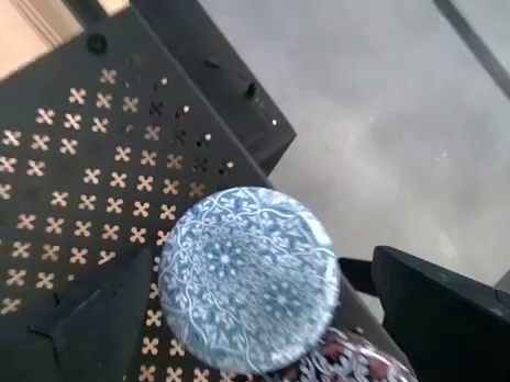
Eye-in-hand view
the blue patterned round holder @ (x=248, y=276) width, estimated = 0.061 m.
